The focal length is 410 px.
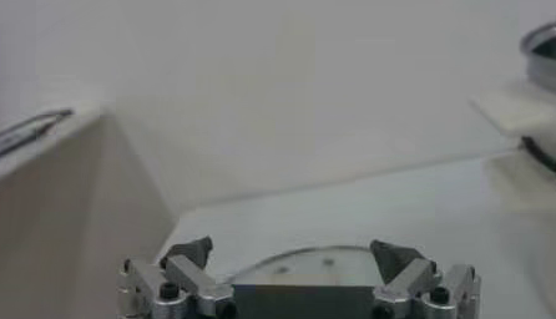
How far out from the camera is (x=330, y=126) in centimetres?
62.2

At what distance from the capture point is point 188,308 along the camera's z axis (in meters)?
0.15

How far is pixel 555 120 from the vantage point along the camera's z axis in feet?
0.78

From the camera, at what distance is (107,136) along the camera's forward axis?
0.67 metres

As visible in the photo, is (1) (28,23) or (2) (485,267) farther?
(1) (28,23)

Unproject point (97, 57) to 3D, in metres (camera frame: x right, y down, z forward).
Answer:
(-0.274, -0.155, 0.617)

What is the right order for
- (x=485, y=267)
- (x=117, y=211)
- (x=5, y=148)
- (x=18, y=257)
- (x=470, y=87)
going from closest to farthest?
(x=485, y=267), (x=5, y=148), (x=470, y=87), (x=117, y=211), (x=18, y=257)

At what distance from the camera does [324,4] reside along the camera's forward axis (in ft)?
1.82

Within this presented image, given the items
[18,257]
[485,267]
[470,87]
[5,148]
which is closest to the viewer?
[485,267]

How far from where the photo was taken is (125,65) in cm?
61.7

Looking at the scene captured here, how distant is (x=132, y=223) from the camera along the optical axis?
0.72 m

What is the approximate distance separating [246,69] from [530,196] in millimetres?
421

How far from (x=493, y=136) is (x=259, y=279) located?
1.323 feet

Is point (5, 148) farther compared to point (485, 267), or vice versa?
point (5, 148)

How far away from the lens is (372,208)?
55.4 centimetres

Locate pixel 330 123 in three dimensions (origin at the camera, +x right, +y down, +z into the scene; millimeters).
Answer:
(80, -54, 620)

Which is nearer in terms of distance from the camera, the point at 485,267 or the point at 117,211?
the point at 485,267

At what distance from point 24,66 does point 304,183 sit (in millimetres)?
479

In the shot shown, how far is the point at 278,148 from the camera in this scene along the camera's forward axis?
64.4cm

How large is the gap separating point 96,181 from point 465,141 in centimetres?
60.0

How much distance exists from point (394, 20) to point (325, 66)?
112 mm

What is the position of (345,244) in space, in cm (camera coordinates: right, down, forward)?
(8.2, 10.2, 49.7)

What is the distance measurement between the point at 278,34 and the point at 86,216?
1.522 feet
